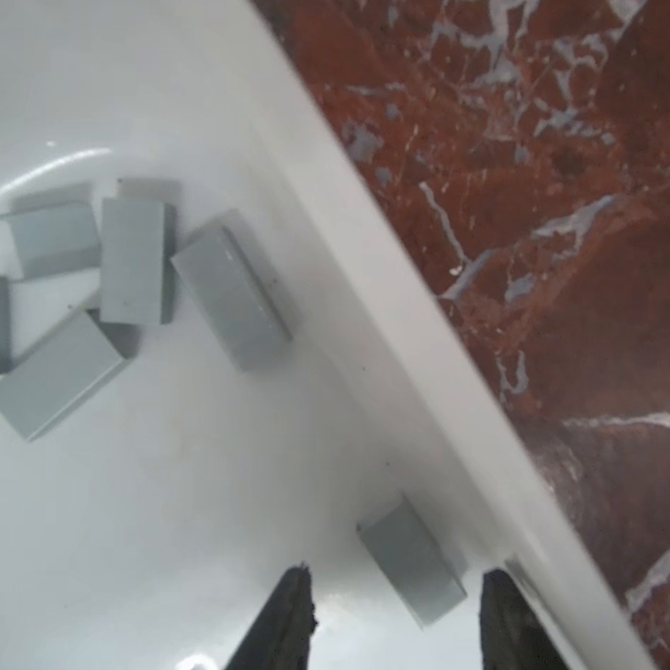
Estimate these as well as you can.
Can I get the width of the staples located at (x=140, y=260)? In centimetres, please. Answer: 1.4
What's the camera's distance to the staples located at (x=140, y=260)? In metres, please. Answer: 0.098
